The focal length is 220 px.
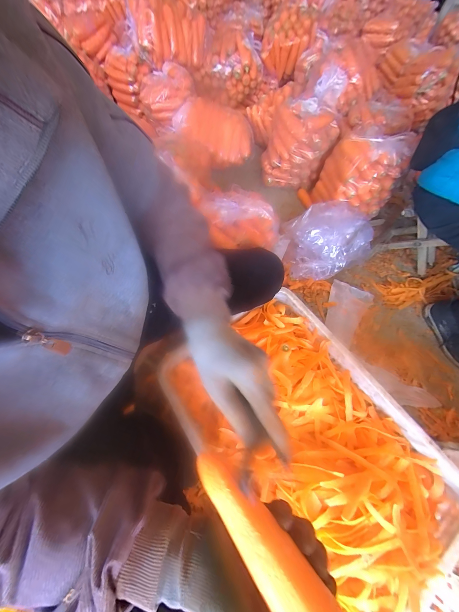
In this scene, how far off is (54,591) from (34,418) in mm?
139

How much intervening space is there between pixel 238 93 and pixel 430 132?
0.928m

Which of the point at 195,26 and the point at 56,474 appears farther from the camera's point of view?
the point at 195,26

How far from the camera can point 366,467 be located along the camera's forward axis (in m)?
0.389

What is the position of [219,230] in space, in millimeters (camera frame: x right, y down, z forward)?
(-28, -220, 649)

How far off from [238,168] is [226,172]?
6.6 cm

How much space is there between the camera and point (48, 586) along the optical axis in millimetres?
177

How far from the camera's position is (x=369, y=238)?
2.616 feet

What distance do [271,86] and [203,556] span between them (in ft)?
5.311

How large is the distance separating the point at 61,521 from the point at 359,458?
1.446ft

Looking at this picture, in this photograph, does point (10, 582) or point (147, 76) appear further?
point (147, 76)

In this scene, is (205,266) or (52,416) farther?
(205,266)

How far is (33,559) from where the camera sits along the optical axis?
0.591 feet

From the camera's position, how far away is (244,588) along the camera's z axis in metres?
0.185

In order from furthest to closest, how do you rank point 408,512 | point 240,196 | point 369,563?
point 240,196 → point 408,512 → point 369,563

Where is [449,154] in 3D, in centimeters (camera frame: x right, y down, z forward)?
(55.4, -38.3, 56.2)

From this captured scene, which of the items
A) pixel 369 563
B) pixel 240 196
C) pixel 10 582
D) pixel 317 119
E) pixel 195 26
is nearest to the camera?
pixel 10 582

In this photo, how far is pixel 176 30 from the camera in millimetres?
992

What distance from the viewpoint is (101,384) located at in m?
0.228

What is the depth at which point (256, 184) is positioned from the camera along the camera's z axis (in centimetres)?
108.7

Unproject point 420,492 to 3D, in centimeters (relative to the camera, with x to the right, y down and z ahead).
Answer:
(32.9, 32.2, 38.5)

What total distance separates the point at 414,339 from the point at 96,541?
0.970 meters

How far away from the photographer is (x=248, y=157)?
1028 mm
